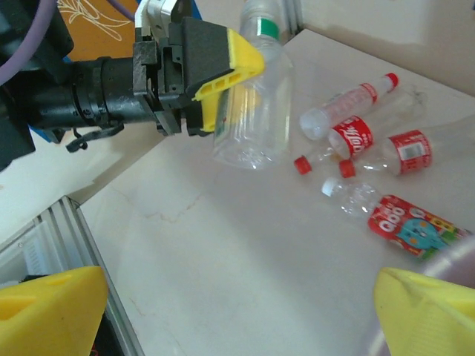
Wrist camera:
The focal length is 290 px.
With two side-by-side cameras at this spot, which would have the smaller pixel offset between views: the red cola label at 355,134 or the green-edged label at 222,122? the red cola label
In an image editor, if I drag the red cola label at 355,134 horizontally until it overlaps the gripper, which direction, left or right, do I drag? left
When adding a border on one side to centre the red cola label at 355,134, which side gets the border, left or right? right
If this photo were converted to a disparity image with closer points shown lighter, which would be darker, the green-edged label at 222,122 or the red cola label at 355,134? the red cola label
